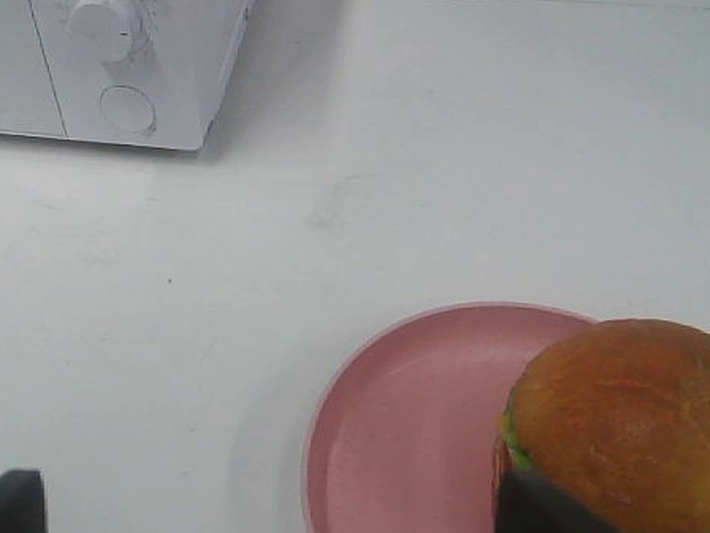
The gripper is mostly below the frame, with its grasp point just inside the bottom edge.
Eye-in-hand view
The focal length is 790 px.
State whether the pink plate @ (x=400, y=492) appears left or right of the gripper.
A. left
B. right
B.
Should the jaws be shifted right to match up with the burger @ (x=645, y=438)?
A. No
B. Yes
B.
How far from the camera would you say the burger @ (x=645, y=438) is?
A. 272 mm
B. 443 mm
A.
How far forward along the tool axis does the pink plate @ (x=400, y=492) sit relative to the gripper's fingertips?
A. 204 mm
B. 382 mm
A.
